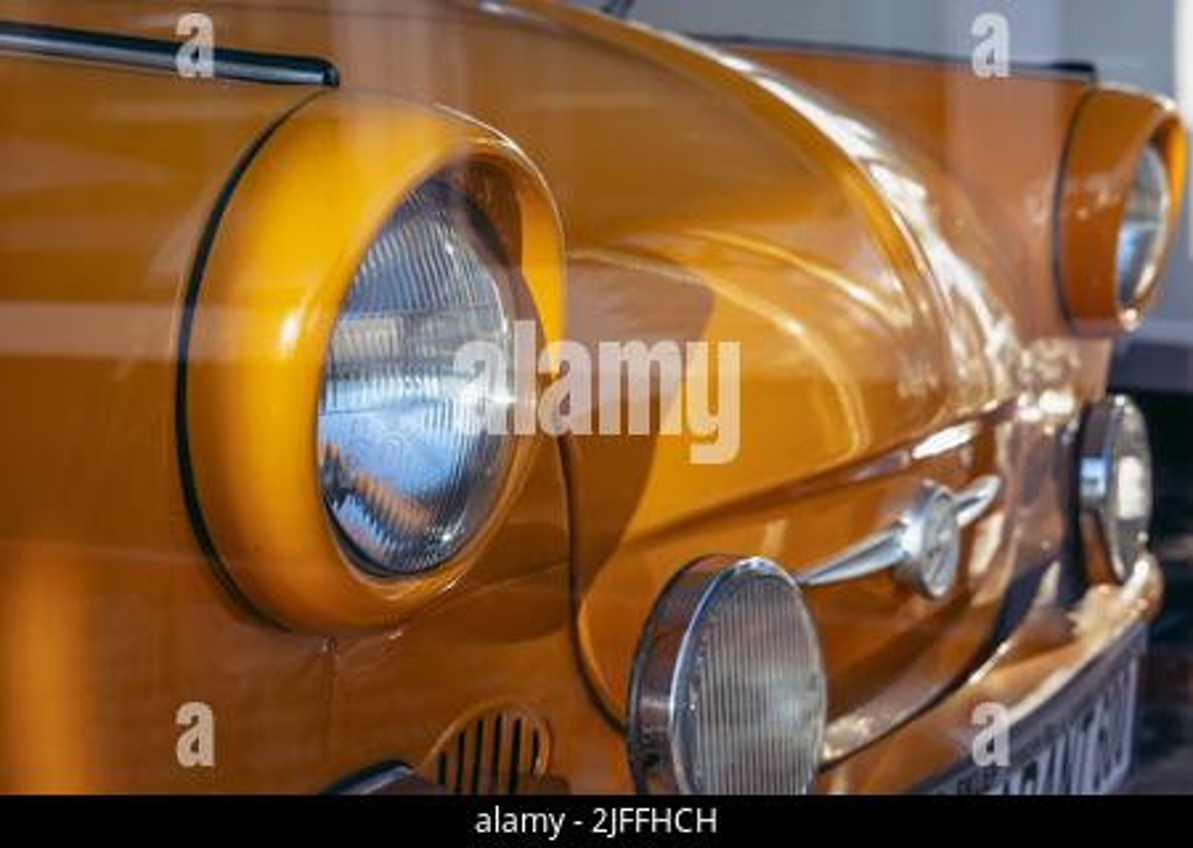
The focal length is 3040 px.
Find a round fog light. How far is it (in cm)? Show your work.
Location: (727, 685)
Edges: (717, 793), (740, 560)
Apparent span = √((740 - 717)² + (793 - 560)²) = 234 px
Real span ≈ 11.9 cm
Distance from the camera = focal length · real span / apparent span = 3040 · 11.9 / 234 = 154.6 cm
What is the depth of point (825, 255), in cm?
181.6
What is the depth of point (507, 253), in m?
1.39
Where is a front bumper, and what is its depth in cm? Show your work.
Location: (1008, 685)
Edges: (817, 791), (1162, 581)
Apparent span = √((1162 - 817)² + (791 - 581)²) = 404 px
Real span ≈ 25.1 cm
Distance from the camera = focal length · real span / apparent span = 3040 · 25.1 / 404 = 188.9 cm
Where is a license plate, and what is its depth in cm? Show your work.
Location: (1069, 740)
Edges: (942, 793), (1138, 690)
Apparent span = √((1138 - 942)² + (793 - 690)²) = 221 px
Real span ≈ 14.0 cm
Distance from the camera = focal length · real span / apparent span = 3040 · 14.0 / 221 = 192.6 cm
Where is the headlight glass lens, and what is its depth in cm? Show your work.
Location: (414, 388)
Edges: (393, 573), (441, 181)
Apparent span = √((441 - 393)² + (573 - 181)²) = 395 px
Real span ≈ 17.6 cm
Distance from the camera = focal length · real span / apparent span = 3040 · 17.6 / 395 = 135.5 cm
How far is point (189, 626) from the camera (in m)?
1.31
